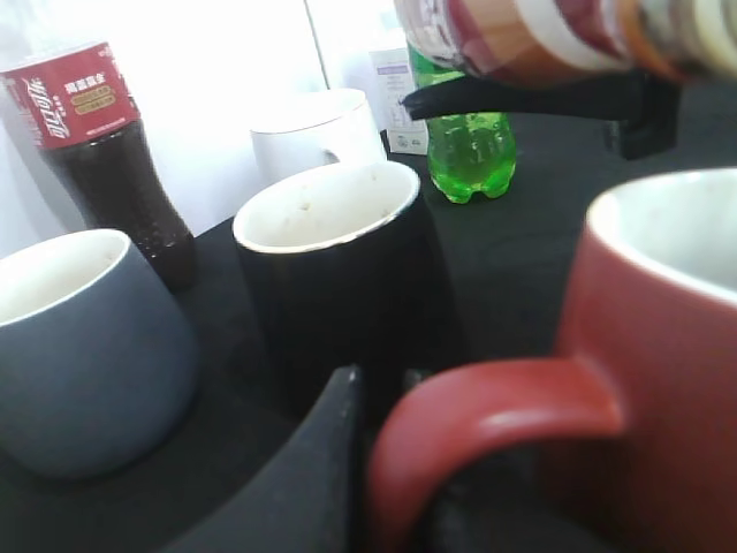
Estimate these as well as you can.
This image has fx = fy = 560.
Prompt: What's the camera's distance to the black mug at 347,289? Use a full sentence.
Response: Relative to the camera, the black mug at 347,289 sits at a depth of 0.202 m.

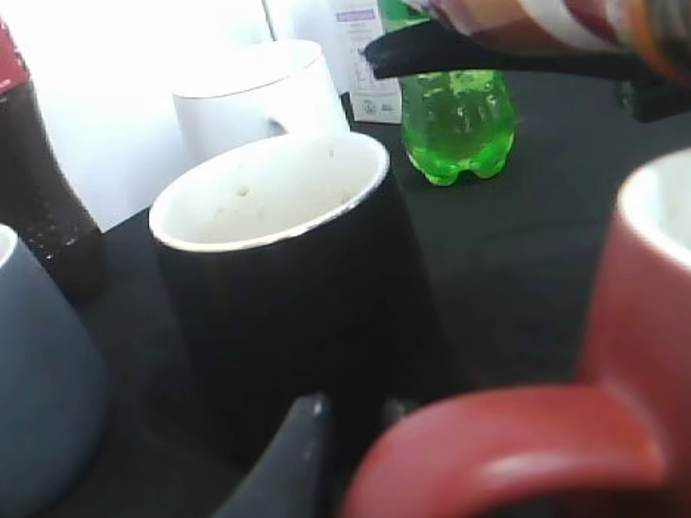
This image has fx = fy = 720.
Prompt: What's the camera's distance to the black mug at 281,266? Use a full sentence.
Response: Relative to the camera, the black mug at 281,266 sits at a depth of 0.198 m.

